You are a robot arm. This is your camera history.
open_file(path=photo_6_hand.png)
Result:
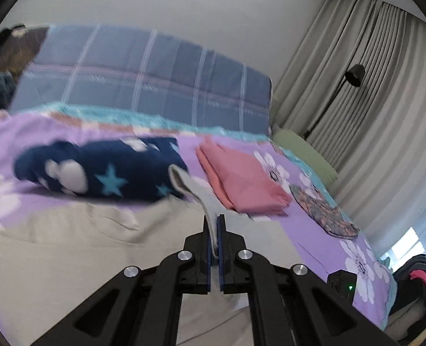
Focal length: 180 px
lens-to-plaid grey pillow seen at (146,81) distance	680 millimeters
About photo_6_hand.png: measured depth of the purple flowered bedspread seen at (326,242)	389 millimeters
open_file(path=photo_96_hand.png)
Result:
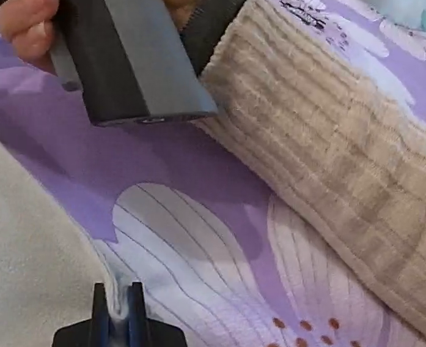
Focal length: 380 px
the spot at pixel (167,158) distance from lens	173 millimeters
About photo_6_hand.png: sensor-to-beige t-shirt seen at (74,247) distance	167 millimeters
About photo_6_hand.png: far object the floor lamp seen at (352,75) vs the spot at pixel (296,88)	the spot at pixel (296,88)
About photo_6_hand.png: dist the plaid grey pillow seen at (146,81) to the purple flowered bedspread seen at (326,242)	908 millimeters
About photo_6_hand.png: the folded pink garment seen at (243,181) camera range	434 millimeters
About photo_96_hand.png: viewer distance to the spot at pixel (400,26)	522 millimeters
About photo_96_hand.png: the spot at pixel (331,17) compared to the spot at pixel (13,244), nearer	the spot at pixel (13,244)
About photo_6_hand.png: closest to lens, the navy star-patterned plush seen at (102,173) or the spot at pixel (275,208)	the navy star-patterned plush seen at (102,173)
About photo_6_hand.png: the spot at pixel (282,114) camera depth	1399 millimeters
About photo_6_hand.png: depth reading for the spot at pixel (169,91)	760 millimeters
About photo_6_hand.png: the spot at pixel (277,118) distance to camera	1435 millimeters
